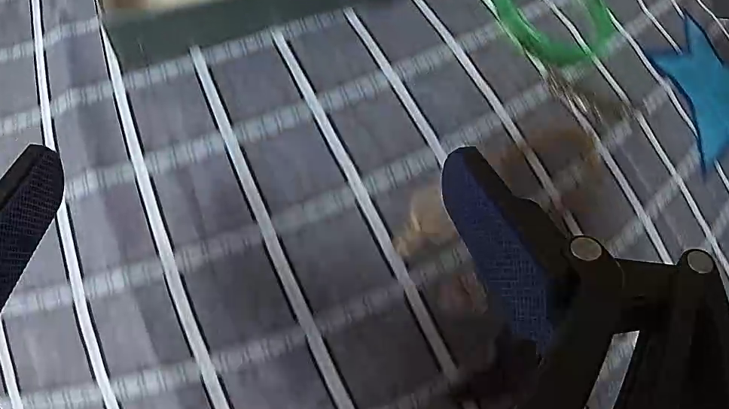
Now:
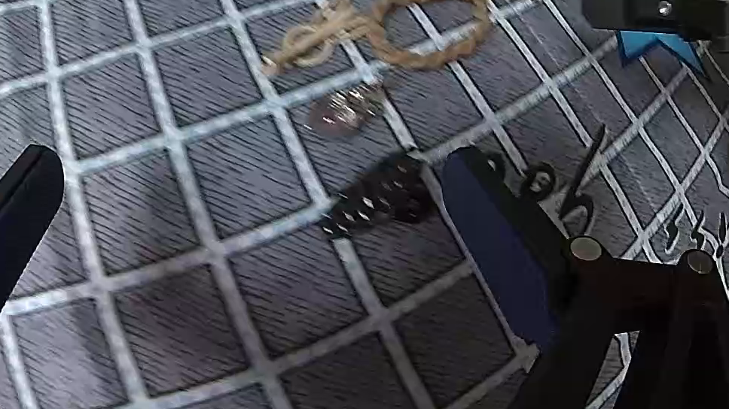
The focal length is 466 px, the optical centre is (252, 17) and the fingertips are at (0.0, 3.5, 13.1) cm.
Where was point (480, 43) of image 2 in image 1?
[587, 185]
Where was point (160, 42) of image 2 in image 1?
[284, 224]
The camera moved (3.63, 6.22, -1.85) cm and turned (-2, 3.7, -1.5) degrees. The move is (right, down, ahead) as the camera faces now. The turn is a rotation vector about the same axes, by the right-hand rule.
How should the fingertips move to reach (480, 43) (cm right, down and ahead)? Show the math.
Same point in image 1: (587, 185)
Lens distortion: too large to triangulate
Estimated depth ≈ 19.0 cm
Right of the camera ≈ 10.1 cm
Down from the camera ≈ 1.2 cm
From the fingertips = (right, down, depth) - fingertips = (10.1, 1.2, 19.0) - (0.0, 3.5, 13.1) = (10.1, -2.3, 5.9) cm
Between the fingers? no
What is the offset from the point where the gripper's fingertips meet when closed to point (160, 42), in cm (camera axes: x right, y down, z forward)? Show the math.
Same point in image 1: (284, 224)
Lens distortion: too large to triangulate
Estimated depth ≈ 18.5 cm
Right of the camera = (x - centre x) · depth / focal length = (160 - 252) · 18.5 / 466 = -3.7 cm
Down from the camera = (y - centre y) · depth / focal length = (42 - 17) · 18.5 / 466 = 1.0 cm
From the fingertips = (right, down, depth) - fingertips = (-3.7, 1.0, 18.5) - (0.0, 3.5, 13.1) = (-3.7, -2.5, 5.4) cm
Between the fingers? no
